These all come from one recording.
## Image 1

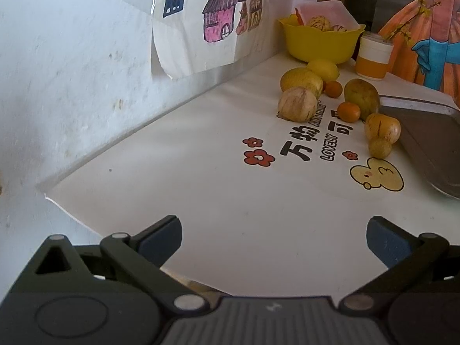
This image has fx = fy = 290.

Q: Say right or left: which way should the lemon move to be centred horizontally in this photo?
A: left
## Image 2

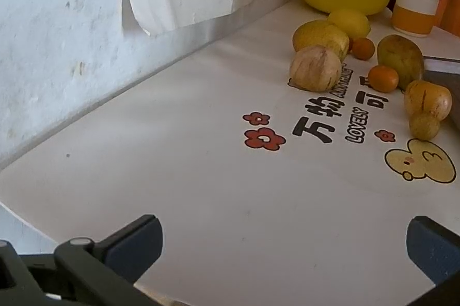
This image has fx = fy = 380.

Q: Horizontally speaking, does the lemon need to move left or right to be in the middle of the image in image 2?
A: left
